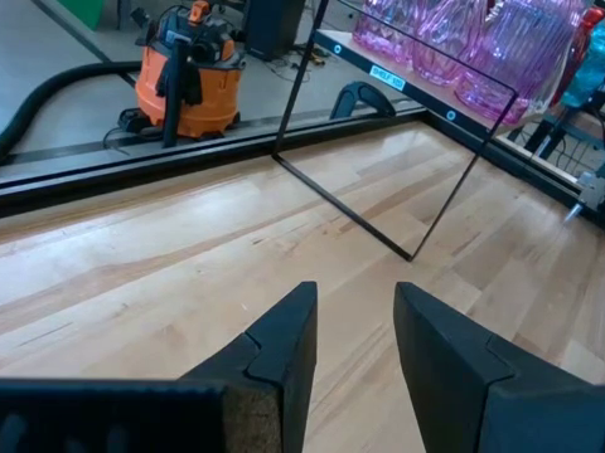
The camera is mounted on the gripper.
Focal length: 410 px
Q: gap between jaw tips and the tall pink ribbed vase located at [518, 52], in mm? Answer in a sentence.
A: The tall pink ribbed vase located at [518, 52] is located 310 mm from the end effector's fingertips.
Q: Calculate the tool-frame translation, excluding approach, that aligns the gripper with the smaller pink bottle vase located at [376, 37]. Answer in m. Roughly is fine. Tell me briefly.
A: Go 0.04 m to the right and 0.10 m up.
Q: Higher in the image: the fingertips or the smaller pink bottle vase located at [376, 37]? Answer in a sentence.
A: The smaller pink bottle vase located at [376, 37] is higher in the image.
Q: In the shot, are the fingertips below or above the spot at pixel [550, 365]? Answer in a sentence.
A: The fingertips appear above the spot at pixel [550, 365] in the shot.
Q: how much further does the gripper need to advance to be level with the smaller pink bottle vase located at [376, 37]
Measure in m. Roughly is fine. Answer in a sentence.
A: Along the gripper's pointing direction, the smaller pink bottle vase located at [376, 37] lies ahead of the fingertips by 0.34 m.
